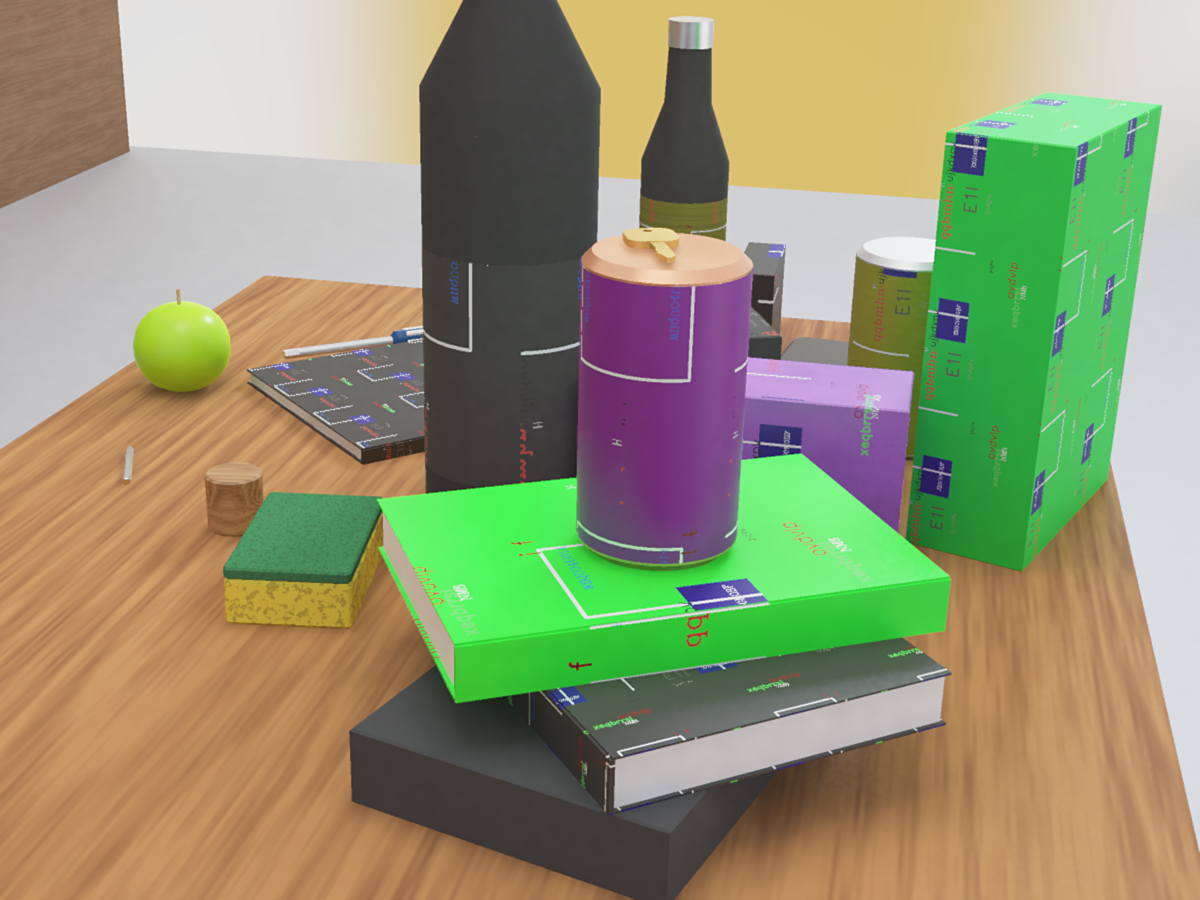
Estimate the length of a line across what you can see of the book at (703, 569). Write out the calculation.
Real span ~ 20.9 cm
Edge pixels: (405, 602), (914, 547)
Span in pixels = sqrt((914 - 405)**2 + (602 - 547)**2) = 512 px
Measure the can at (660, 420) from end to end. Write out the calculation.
Real span ~ 12.2 cm
Edge pixels: (655, 570), (667, 263)
Span in pixels = sqrt((667 - 655)**2 + (570 - 263)**2) = 307 px
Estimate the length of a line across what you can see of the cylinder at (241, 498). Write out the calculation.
Real span ~ 2.9 cm
Edge pixels: (206, 501), (263, 497)
Span in pixels = sqrt((263 - 206)**2 + (501 - 497)**2) = 57 px
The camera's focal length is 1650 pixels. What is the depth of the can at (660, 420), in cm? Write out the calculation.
Depth = focal length * real span / span in pixels = 1650 * 12.2 / 307 = 65.6 cm
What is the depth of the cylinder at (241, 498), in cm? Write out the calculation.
Depth = focal length * real span / span in pixels = 1650 * 2.9 / 57 = 83.9 cm
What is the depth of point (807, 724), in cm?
60.5
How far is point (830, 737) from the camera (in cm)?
61.2
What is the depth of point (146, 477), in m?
0.933
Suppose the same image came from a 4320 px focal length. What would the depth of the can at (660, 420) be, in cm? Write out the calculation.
Depth = focal length * real span / span in pixels = 4320 * 12.2 / 307 = 171.7 cm
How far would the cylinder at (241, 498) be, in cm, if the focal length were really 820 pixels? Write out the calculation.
Depth = focal length * real span / span in pixels = 820 * 2.9 / 57 = 41.7 cm
